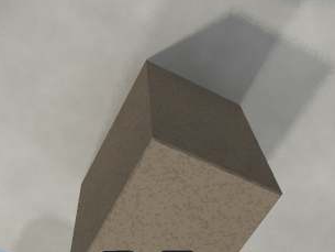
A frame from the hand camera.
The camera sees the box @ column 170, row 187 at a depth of 19.4 cm.
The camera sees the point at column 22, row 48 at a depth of 25.7 cm.
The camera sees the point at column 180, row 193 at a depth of 19.5 cm.
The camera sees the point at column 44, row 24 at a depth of 25.3 cm.
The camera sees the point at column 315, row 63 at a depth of 27.2 cm.
